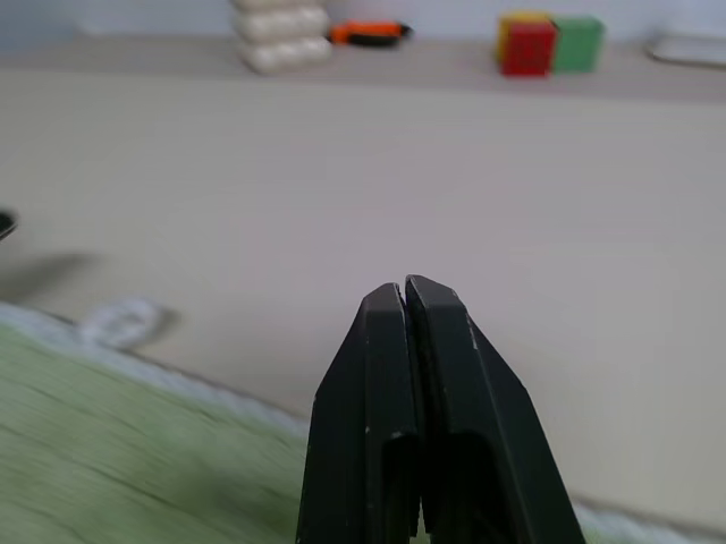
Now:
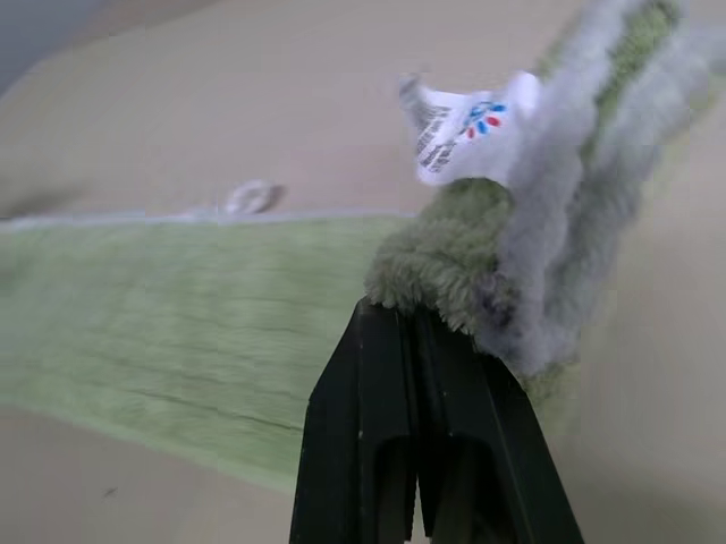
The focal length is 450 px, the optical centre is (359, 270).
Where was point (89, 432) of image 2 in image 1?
out of view
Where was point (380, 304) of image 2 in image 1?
on the gripper
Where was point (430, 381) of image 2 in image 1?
on the gripper
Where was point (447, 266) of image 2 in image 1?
moved
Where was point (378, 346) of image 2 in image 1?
on the gripper
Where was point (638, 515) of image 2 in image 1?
out of view
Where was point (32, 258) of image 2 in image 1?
out of view
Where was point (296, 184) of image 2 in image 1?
hidden
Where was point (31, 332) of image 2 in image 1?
out of view
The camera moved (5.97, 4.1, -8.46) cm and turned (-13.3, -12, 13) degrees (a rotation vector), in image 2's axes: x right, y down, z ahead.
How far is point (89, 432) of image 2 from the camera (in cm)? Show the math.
In image 1: out of view, so can't triangulate
Depth by eye ≈ 18.8 cm
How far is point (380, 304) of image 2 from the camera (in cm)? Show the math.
In image 1: it moves with the camera, so can't triangulate
Depth by eye ≈ 7.4 cm
